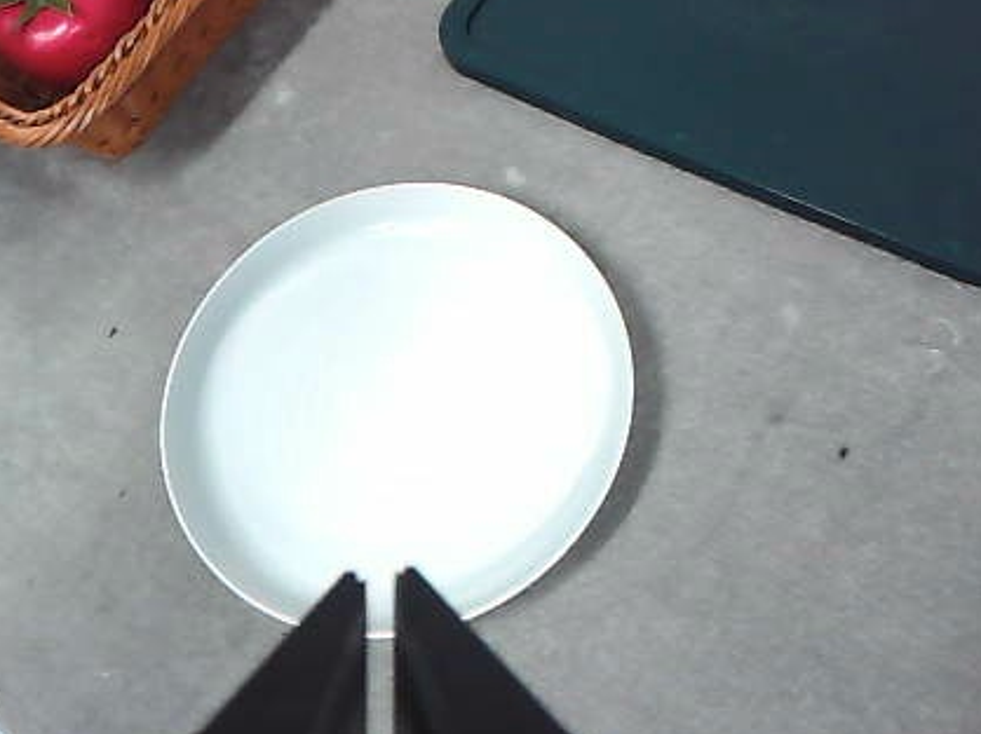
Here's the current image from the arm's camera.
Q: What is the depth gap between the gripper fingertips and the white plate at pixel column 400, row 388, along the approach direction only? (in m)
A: The white plate at pixel column 400, row 388: 0.280 m.
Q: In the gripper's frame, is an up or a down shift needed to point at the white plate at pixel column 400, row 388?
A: You'd move down.
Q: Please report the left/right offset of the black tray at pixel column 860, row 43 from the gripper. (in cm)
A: Approximately 19.3 cm to the right.
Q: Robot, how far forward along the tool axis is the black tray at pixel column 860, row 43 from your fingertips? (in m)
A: Roughly 0.336 m ahead of the tips.
